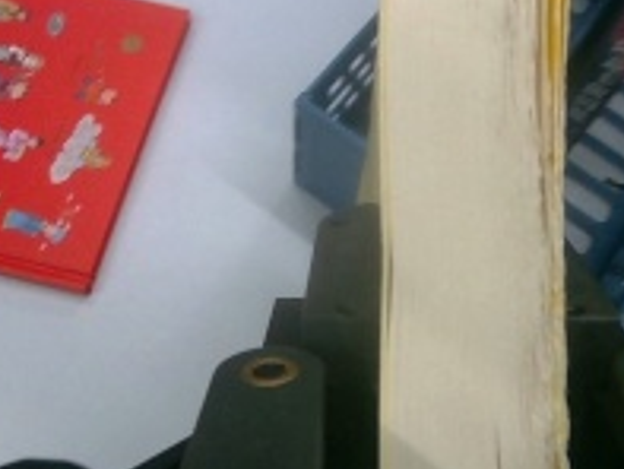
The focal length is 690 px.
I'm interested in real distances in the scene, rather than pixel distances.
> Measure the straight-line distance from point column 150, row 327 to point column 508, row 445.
roughly 0.311 metres
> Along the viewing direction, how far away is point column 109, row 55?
roughly 0.394 metres
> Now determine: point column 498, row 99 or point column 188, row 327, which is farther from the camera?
point column 188, row 327
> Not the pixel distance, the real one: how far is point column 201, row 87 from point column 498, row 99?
roughly 0.348 metres
